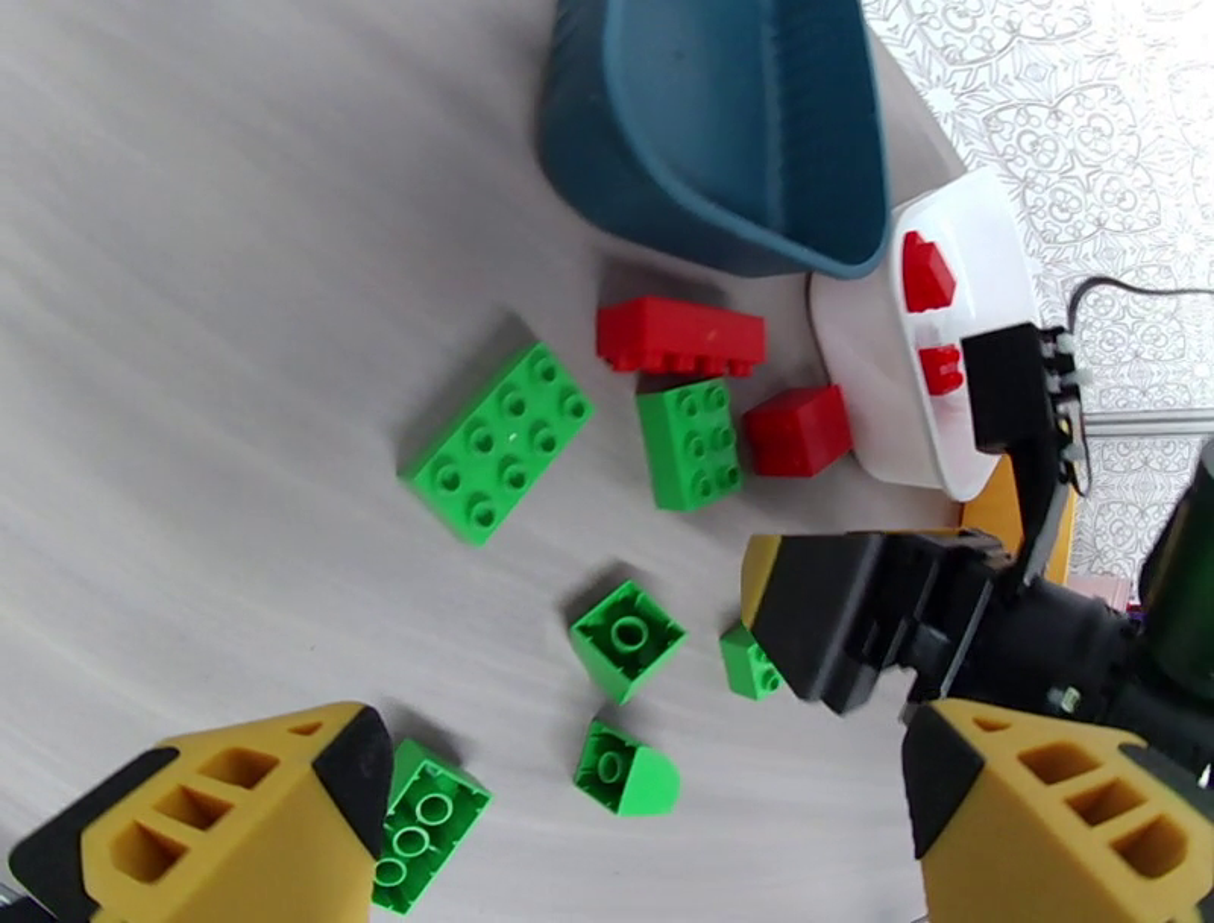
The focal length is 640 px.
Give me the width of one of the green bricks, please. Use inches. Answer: Somewhere near 1.3 inches.
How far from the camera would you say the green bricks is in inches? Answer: About 7.8 inches.
